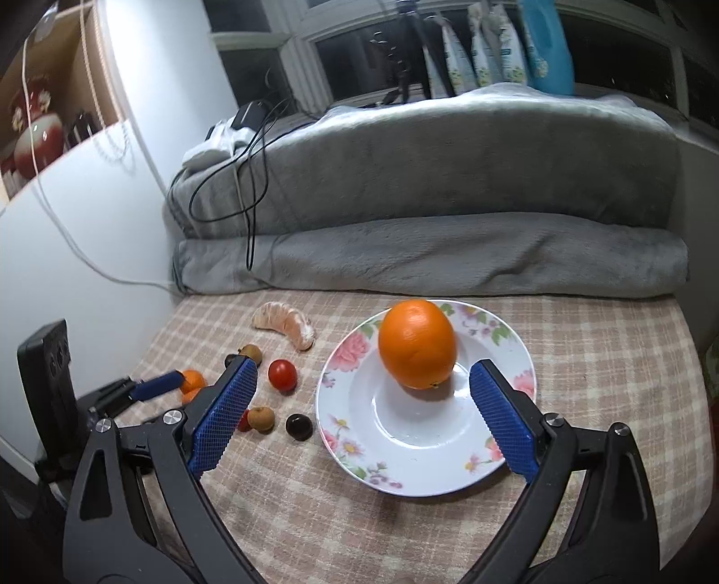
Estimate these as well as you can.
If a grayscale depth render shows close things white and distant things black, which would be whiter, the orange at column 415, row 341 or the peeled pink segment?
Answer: The orange.
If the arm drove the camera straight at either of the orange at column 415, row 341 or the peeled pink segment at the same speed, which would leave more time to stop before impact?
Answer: The peeled pink segment.
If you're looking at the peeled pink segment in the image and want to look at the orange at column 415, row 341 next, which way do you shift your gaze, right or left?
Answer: Right.
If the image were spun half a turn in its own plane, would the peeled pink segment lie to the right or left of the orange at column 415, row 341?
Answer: Right.
